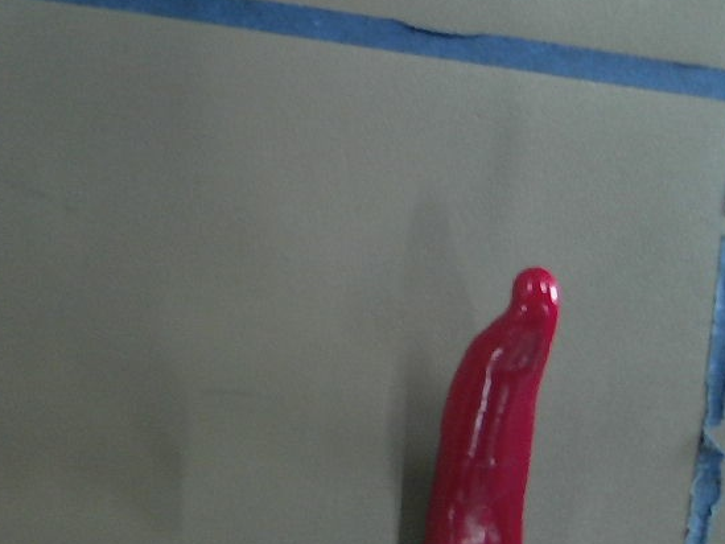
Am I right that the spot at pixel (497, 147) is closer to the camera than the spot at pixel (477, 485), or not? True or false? False.
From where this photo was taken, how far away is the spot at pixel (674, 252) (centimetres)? 18.7 cm.
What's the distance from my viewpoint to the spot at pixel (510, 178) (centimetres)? 18.5 cm.
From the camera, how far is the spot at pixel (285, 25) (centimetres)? 18.4 cm.
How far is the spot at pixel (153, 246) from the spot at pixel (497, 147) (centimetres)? 10.6 cm.
